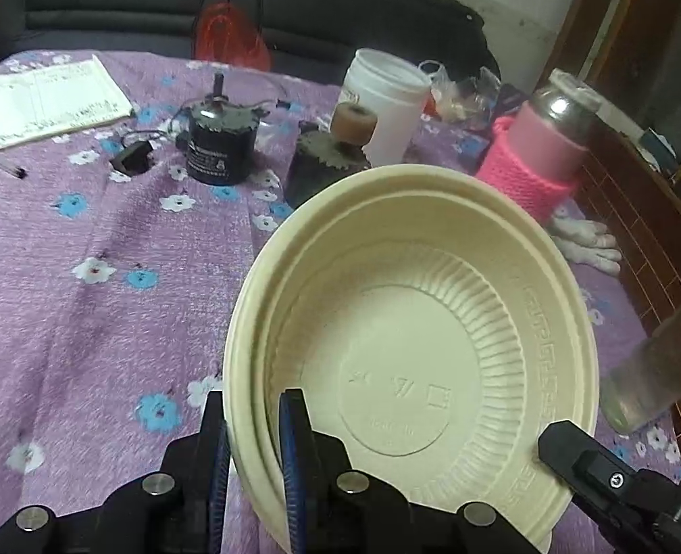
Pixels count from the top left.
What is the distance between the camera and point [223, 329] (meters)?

0.236 m

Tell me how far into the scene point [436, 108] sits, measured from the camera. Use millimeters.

1114 mm

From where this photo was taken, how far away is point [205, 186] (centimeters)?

32.4 cm

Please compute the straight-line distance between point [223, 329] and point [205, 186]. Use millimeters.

144 mm

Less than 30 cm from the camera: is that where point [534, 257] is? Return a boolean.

true

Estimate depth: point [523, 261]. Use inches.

6.3 in

